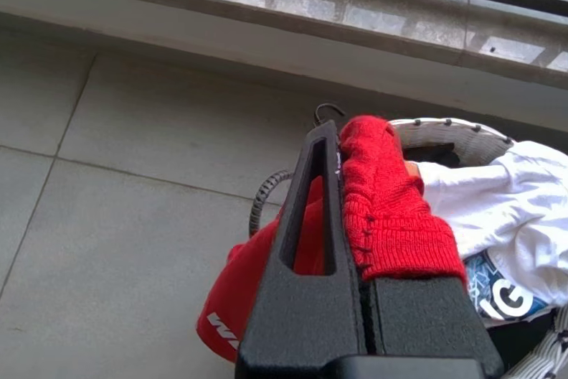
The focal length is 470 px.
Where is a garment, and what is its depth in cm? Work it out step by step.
Position in the image: (513, 207)
Edge pixels: (482, 251), (542, 145)
Apparent size = sqrt((542 - 482)^2 + (251 - 145)^2) = 122 px
Actual size ≈ 15.5 cm
Depth = focal length * actual size / apparent size = 470 * 15.5 / 122 = 59.7 cm
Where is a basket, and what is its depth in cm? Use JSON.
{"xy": [482, 144], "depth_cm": 61.9}
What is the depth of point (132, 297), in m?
0.841
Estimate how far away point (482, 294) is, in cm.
53.8
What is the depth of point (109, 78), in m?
0.976
